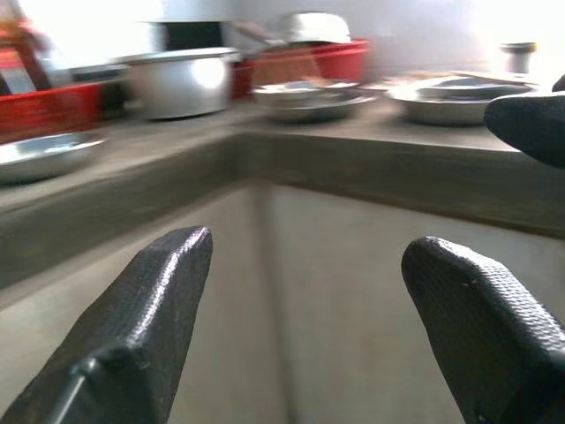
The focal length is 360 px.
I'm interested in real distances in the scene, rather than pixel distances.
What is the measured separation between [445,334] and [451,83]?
1.776 ft

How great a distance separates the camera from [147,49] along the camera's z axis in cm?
101.6

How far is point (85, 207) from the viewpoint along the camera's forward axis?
0.400 meters

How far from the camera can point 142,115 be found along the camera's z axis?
0.769m

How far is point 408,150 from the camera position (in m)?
0.417

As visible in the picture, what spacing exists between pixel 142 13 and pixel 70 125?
0.466 meters

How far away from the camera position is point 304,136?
502 millimetres

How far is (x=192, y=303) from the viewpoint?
8.4 centimetres

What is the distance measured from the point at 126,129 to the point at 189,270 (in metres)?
0.711

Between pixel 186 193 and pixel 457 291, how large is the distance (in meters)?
0.467

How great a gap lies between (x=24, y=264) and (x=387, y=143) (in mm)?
418

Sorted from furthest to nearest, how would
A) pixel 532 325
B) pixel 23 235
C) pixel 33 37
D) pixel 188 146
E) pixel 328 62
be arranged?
pixel 328 62
pixel 33 37
pixel 188 146
pixel 23 235
pixel 532 325

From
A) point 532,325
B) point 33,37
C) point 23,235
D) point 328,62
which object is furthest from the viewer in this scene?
point 328,62

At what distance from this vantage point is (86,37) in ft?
2.936

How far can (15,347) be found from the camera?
0.377 metres

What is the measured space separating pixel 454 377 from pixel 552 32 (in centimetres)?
93.5

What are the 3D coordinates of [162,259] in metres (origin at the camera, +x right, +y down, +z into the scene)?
(-0.025, 0.010, 0.074)

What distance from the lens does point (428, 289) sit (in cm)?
8.9

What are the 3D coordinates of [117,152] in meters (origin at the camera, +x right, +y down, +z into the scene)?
(-0.243, -0.085, 0.516)

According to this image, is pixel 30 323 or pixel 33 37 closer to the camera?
pixel 30 323

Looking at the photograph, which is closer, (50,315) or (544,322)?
(544,322)

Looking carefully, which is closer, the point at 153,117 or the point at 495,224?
the point at 495,224

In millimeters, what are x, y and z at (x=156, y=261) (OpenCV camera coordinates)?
(-27, 10, 73)
